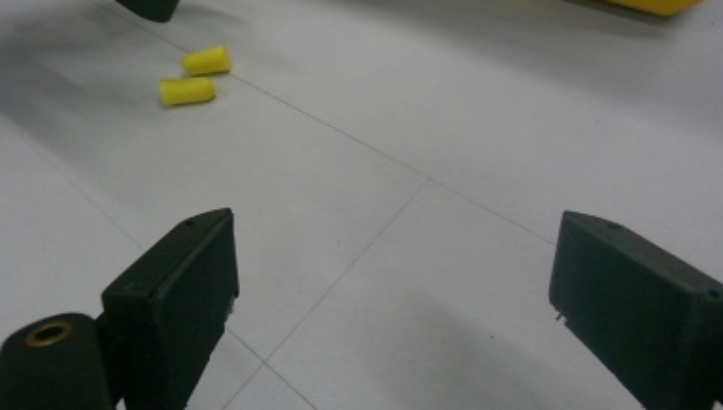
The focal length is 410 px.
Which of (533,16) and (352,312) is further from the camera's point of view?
(533,16)

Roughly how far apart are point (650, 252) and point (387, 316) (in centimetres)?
8.0

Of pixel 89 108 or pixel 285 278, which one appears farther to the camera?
pixel 89 108

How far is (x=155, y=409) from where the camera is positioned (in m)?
0.065

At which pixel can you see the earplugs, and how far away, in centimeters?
(197, 76), 22.0 centimeters

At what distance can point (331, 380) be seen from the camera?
0.410 ft

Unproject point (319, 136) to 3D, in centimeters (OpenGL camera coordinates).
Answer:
(-1.9, 3.1, -18.6)

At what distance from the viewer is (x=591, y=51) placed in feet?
0.691

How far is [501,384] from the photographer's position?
122 mm

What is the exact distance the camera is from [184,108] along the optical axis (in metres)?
0.204

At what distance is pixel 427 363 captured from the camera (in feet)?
0.414

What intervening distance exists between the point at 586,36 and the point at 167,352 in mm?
242

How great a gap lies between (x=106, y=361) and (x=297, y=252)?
0.092 metres

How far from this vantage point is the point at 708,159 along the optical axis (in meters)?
0.167

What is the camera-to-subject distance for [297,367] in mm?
128

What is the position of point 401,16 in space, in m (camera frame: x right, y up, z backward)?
(0.023, 0.110, -0.241)

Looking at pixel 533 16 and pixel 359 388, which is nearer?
pixel 359 388

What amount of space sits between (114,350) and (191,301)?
0.014 metres
